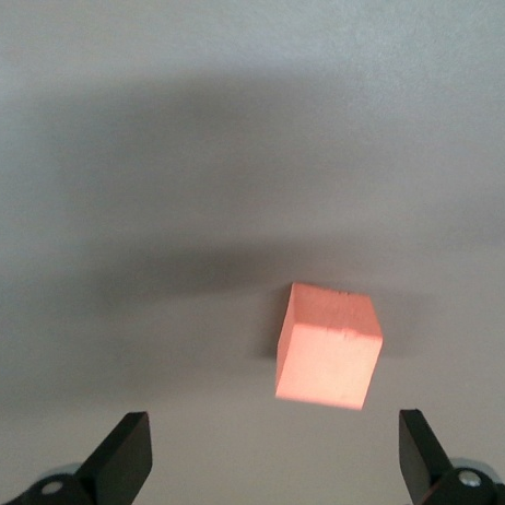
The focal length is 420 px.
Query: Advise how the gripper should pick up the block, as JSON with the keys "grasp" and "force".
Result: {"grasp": "centre the jaws over the block and close them on two opposite sides", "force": "gentle but firm"}
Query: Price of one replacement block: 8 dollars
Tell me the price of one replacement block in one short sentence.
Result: One replacement block costs 8 dollars.
Query: Say whether the orange block at 329,347 is less than 30 cm from the pincer tips.
Result: yes
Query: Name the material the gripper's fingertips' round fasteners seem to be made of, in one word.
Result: Metal
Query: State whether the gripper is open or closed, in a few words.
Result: It is open.
